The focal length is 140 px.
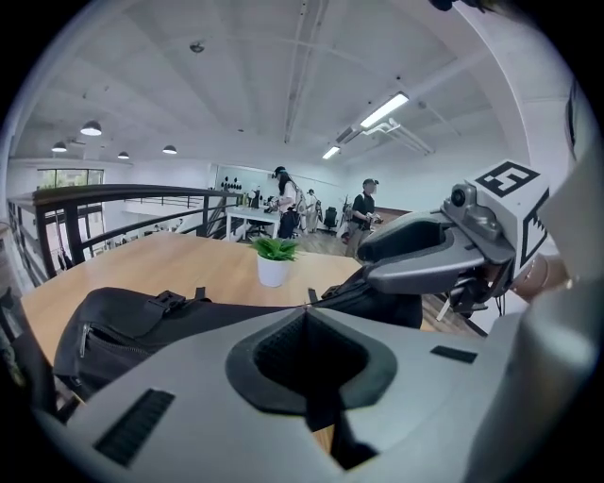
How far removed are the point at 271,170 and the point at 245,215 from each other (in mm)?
3870

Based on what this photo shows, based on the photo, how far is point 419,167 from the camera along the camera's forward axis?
8.080 ft

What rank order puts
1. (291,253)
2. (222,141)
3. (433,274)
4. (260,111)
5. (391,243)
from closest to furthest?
(433,274), (391,243), (291,253), (260,111), (222,141)

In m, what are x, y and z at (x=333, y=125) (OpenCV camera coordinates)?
(0.835, -3.133, 3.277)

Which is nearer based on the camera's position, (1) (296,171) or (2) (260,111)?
(2) (260,111)

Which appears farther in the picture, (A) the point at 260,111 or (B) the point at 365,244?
(A) the point at 260,111

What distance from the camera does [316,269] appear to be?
623 millimetres

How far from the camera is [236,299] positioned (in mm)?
333

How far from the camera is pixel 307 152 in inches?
199.19

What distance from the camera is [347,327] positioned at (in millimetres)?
70

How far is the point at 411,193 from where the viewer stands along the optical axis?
8.884ft

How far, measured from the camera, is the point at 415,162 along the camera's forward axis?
254.6 cm

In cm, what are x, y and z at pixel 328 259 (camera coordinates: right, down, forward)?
(14.1, 11.5, 77.2)

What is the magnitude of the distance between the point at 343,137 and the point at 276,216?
2.589m

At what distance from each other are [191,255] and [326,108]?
155.81 inches

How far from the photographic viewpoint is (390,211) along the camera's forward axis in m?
3.316

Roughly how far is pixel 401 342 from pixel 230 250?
2.230ft

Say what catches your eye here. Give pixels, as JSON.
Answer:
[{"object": "dark railing", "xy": [94, 203]}]
